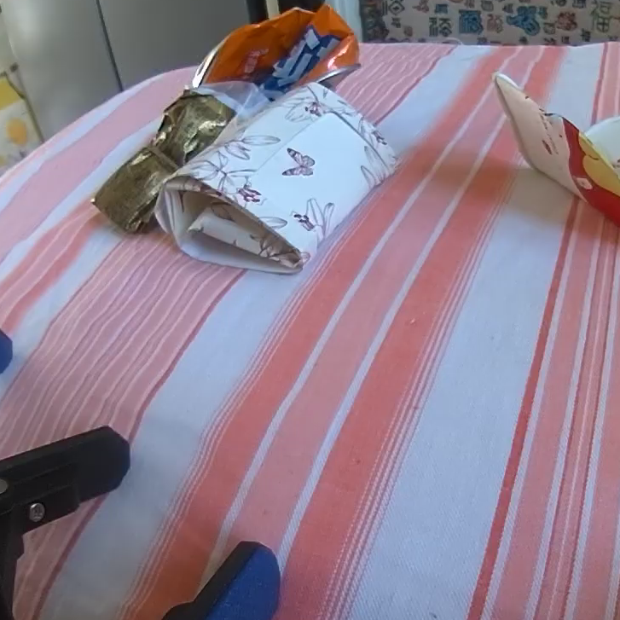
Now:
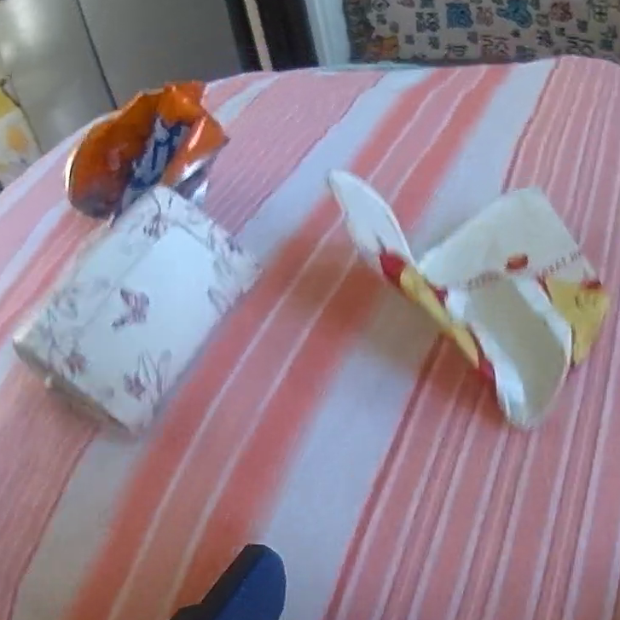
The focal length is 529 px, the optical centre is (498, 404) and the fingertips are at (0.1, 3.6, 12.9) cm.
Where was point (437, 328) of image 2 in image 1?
[578, 193]
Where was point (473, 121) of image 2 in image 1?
[549, 81]
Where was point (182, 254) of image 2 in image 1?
[338, 134]
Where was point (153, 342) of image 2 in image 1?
[319, 193]
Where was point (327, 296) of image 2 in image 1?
[465, 182]
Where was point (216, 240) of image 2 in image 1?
[365, 130]
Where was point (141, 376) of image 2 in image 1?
[309, 216]
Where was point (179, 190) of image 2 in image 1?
[328, 90]
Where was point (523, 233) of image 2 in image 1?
out of view
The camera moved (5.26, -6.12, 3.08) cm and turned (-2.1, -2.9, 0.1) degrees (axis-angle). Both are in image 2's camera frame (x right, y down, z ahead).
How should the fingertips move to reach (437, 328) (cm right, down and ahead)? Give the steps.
In image 1: (578, 193)
Lens distortion: significant, but it mostly cancels in the depth
Without the rotation = (578, 193) rotated by (2.1, 2.9, -0.1) degrees = (607, 168)
Shift in x = 607 - 437 = 170 px
Pixels from centre = 607 - 498 = 109 px
Depth = (focal length × move right - pixels from centre × move ahead) / shift = (529 × 5.26 - 109 × 3.08) / 170 = (2782.54 - 335.72) / 170 = 2446.82 / 170 = 14.4 cm
Right of the camera = (x - centre x) × depth / focal length = (437 - 498) × 14.4 / 529 = -1.7 cm
Down from the camera = (y - centre y) × depth / focal length = (328 - 404) × 14.4 / 529 = -2.1 cm
From the fingertips = (right, down, depth) - fingertips = (-1.7, -2.1, 14.4) - (0.1, 3.6, 12.9) = (-1.8, -5.7, 1.5) cm
If I closed now, would that point be between the fingertips? no
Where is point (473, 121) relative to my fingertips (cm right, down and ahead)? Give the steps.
In image 1: (549, 81)
Lens distortion: too large to triangulate
Depth by eye ≈ 21.6 cm
Right of the camera ≈ -1.1 cm
Down from the camera ≈ -12.9 cm
From the fingertips = (right, down, depth) - fingertips = (-1.1, -12.9, 21.6) - (0.1, 3.6, 12.9) = (-1.2, -16.5, 8.7) cm
If I closed now, would that point be between the fingertips? no
